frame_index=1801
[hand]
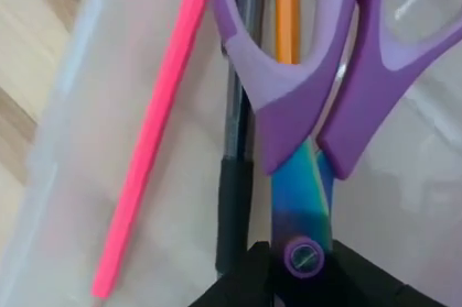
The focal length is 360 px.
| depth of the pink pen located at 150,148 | 13cm |
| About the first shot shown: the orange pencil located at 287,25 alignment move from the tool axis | 0cm to the left, 6cm up |
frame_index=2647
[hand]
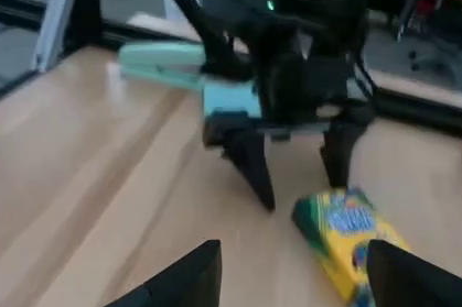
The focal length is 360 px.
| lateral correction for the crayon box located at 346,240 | right |
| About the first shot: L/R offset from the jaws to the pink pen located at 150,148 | 5cm to the left |
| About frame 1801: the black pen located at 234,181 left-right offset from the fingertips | 2cm to the left |
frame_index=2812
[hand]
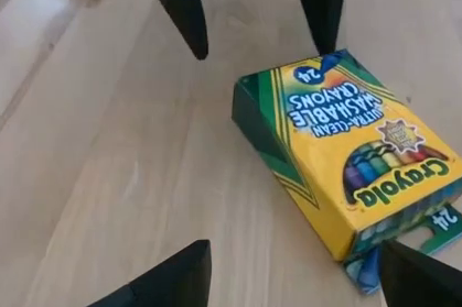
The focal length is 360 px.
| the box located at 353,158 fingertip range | 6cm |
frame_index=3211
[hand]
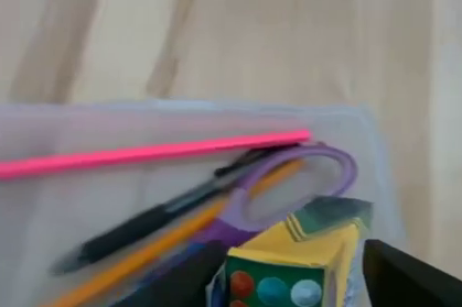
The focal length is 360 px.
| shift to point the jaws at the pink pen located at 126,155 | 8cm to the left, 1cm up |
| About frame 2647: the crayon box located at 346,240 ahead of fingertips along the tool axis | 17cm |
